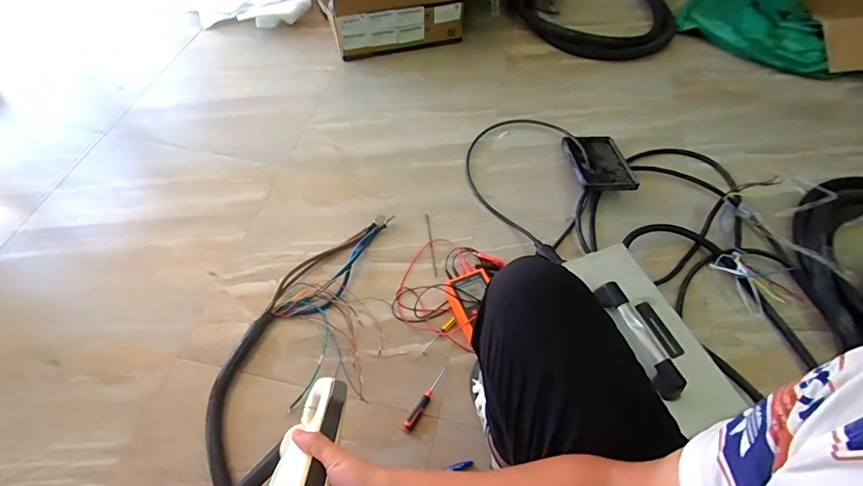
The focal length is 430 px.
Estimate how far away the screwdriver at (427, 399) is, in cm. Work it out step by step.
Opposite edges: (446, 365), (402, 430)
Actual size across the line of sight ≈ 16.9 cm
Size in pixels = √((446 - 402)² + (430 - 365)²) = 78 px
Distance = focal length × actual size / size in pixels = 430 × 16.9 / 78 = 93.2 cm
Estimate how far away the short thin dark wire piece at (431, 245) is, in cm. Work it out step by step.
Opposite edges: (426, 213), (436, 277)
Actual size across the line of sight ≈ 17.5 cm
Size in pixels = √((436 - 426)² + (277 - 213)²) = 65 px
Distance = focal length × actual size / size in pixels = 430 × 17.5 / 65 = 115.8 cm
